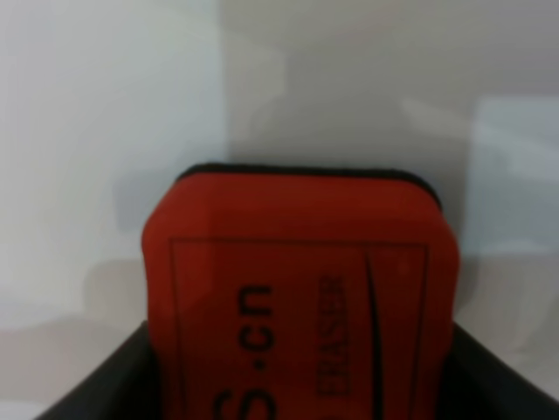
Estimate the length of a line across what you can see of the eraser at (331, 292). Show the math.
Actual size ≈ 5.4 cm
Edge pixels: (147, 292), (454, 292)
Size in the image = 454 - 147 = 307 px
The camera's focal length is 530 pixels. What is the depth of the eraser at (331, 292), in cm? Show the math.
Depth = focal length · actual size / size in the image = 530 · 5.4 / 307 = 9.3 cm
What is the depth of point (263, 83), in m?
0.099
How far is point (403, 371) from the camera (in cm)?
9.8
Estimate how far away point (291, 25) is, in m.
0.094
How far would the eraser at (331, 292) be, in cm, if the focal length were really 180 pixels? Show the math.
Depth = focal length · actual size / size in the image = 180 · 5.4 / 307 = 3.2 cm
